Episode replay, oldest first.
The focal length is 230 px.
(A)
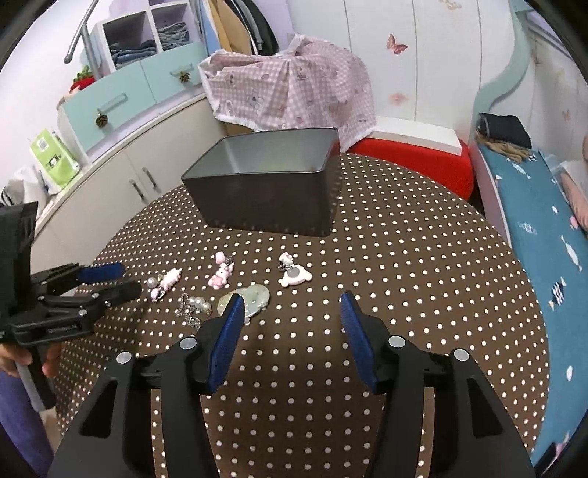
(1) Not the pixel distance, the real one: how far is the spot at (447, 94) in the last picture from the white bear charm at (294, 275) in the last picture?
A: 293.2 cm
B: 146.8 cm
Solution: B
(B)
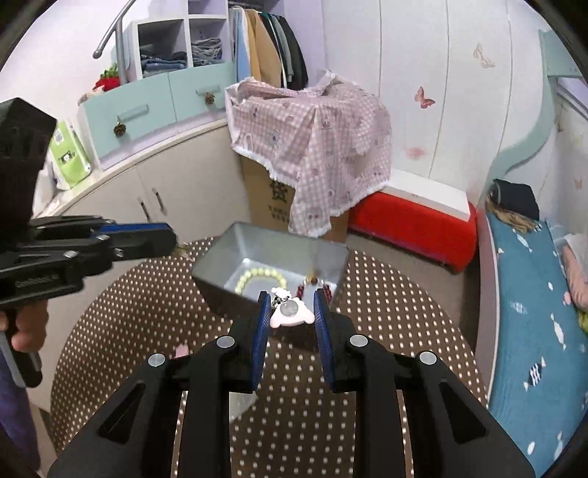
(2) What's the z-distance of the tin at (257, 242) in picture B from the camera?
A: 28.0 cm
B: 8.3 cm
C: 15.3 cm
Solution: A
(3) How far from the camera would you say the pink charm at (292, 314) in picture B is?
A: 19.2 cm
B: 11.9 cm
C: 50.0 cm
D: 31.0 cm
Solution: B
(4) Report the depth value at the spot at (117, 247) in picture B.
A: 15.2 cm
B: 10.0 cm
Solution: B
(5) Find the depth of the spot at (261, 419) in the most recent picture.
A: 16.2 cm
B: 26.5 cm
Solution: A
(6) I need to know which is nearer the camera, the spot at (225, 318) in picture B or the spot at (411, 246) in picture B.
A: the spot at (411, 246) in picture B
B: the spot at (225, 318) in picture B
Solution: B
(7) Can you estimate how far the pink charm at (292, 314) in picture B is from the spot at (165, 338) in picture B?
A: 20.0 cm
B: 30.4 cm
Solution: A
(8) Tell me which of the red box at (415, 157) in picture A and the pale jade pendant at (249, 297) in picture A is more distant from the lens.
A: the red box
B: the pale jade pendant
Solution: A
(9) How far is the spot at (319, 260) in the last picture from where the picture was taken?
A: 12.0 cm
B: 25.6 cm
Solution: B
